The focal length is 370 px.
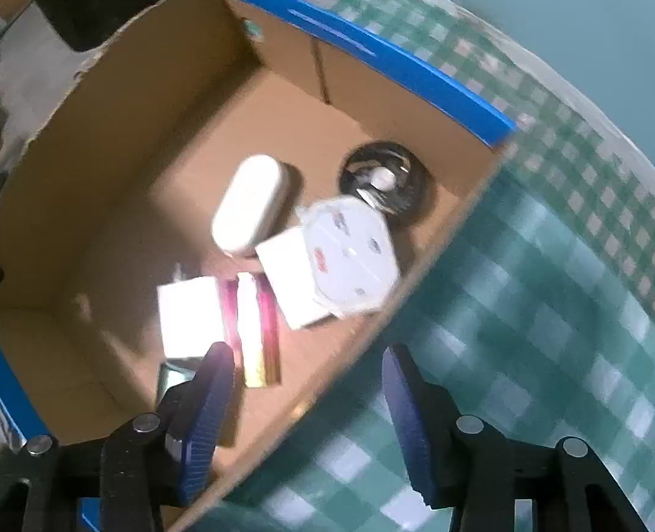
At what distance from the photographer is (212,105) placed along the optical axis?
282 mm

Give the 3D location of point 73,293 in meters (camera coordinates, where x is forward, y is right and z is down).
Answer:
(0.272, -0.222, 0.025)

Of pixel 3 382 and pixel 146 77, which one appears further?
pixel 146 77

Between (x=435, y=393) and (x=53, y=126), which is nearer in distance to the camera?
(x=435, y=393)

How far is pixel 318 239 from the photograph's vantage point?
20.8 centimetres

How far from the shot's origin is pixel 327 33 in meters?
0.18

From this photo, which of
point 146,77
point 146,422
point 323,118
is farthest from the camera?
point 323,118

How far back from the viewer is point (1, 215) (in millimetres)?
177

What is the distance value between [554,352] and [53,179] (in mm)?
382

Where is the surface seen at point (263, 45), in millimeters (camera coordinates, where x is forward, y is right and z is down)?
(248, -47, -169)

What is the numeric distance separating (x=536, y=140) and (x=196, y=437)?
70.5cm

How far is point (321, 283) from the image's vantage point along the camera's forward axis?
0.670 ft

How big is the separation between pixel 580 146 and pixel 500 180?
49.2 cm

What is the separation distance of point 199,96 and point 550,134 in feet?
2.00

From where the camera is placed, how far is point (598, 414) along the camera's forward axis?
22.5 cm

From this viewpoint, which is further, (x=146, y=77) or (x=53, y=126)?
(x=146, y=77)

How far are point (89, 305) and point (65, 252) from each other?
50 millimetres

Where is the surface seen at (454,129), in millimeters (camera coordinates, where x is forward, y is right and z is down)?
(182, 68, -72)

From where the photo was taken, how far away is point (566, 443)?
0.217 feet

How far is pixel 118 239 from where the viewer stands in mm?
274

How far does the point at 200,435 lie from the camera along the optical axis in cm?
7.8

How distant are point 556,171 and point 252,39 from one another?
566 millimetres

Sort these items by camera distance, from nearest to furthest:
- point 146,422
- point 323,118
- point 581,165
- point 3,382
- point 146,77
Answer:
point 146,422 < point 3,382 < point 146,77 < point 323,118 < point 581,165
